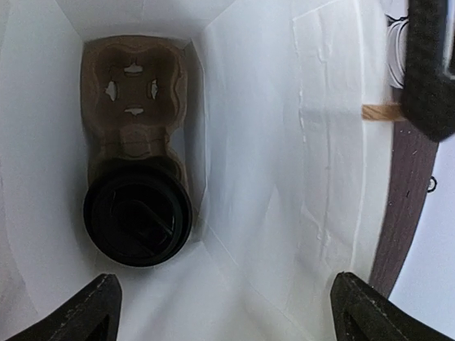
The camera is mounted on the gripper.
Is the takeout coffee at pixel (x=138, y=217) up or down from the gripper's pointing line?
down
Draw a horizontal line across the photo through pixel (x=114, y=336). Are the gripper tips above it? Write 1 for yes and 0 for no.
1
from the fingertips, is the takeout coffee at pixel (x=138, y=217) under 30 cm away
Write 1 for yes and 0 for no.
1
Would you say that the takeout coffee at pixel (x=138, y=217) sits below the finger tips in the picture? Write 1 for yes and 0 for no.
0
